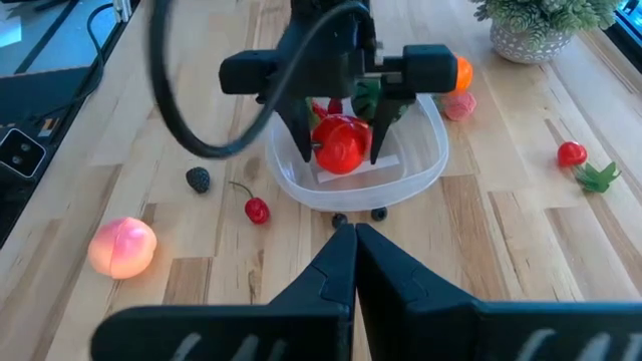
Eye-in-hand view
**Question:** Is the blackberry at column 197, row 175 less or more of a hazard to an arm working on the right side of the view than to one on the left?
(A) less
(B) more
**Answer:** (A) less

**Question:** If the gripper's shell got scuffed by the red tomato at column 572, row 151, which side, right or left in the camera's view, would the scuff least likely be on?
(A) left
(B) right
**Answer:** (A) left

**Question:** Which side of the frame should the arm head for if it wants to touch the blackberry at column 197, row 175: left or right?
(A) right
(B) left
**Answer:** (B) left

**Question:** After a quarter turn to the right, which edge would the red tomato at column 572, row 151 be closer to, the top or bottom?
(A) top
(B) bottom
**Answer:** (B) bottom

